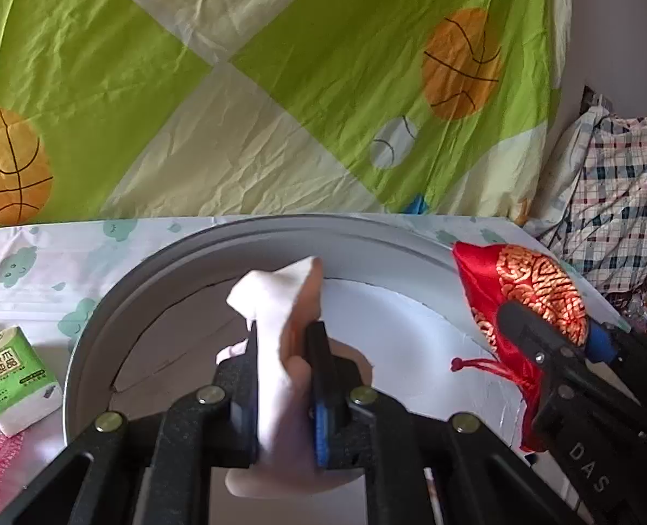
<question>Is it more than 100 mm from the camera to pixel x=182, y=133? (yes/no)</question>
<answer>Yes</answer>
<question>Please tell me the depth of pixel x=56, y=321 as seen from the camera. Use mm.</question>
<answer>Roughly 192 mm</answer>
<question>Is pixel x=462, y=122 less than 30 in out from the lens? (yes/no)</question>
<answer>Yes</answer>
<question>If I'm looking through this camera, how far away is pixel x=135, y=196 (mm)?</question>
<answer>Roughly 316 mm</answer>
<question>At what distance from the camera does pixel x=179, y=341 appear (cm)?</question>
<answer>Roughly 19.7 cm</answer>
